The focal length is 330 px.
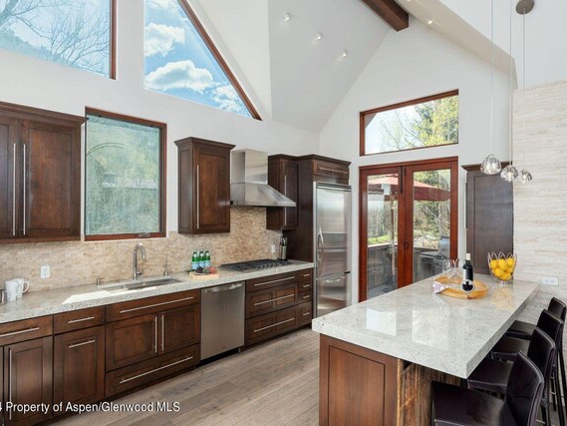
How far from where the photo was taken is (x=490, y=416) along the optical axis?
5.35ft

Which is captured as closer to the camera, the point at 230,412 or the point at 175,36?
the point at 230,412

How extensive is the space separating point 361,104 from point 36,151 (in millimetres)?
4473

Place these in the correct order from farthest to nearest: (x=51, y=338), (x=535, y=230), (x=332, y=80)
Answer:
(x=332, y=80), (x=535, y=230), (x=51, y=338)

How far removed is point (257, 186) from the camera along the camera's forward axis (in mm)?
4340

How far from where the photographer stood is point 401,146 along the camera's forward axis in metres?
5.03

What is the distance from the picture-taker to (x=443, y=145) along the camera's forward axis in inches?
179

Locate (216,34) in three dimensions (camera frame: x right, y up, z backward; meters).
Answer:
(-0.89, 2.37, -4.38)

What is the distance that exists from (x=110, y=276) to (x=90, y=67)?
84.7 inches

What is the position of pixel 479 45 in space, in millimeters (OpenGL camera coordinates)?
(2160, 1842, -3621)

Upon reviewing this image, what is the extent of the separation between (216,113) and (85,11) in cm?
169

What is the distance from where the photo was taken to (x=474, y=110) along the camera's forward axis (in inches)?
167

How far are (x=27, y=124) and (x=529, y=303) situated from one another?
15.4 feet

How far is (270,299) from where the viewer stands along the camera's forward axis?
4200 mm

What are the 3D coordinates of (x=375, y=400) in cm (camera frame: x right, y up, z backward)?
(50, -101, -178)

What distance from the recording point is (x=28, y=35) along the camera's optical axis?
9.94 feet

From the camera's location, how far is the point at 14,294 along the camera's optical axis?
104 inches

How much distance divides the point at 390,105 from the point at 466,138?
4.28 feet

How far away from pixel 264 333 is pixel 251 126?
2.88 m

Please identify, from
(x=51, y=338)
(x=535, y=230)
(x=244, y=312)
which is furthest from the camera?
(x=244, y=312)

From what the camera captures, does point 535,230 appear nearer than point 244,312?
Yes

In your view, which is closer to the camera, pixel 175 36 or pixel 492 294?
pixel 492 294

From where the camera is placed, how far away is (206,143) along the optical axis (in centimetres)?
389
